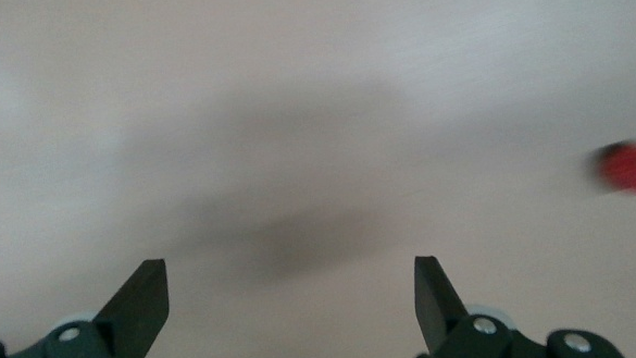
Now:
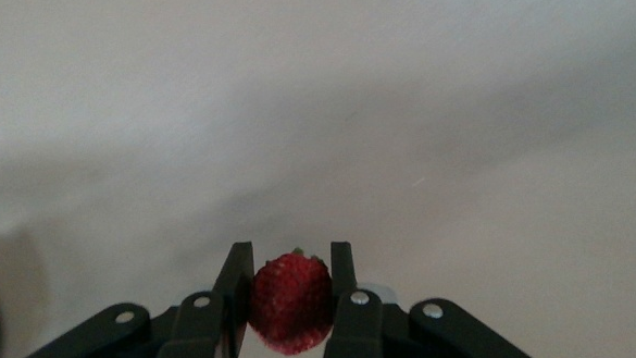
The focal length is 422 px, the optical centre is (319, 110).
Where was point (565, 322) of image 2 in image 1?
out of view
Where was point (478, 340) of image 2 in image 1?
on the gripper
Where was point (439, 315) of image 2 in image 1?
on the gripper
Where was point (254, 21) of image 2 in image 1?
[42, 270]
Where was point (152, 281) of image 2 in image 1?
out of view
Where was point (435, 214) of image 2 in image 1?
out of view
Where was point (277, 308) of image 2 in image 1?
moved
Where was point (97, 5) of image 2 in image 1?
out of view
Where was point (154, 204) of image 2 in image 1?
out of view
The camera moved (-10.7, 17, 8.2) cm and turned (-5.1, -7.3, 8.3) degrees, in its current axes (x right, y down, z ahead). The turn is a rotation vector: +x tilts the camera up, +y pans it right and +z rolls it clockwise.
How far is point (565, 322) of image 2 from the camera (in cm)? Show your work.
In image 1: out of view, so can't triangulate
Depth by eye ≈ 25.2 cm
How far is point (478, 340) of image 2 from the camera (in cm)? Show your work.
In image 1: it moves with the camera, so can't triangulate
Depth by eye ≈ 9.7 cm
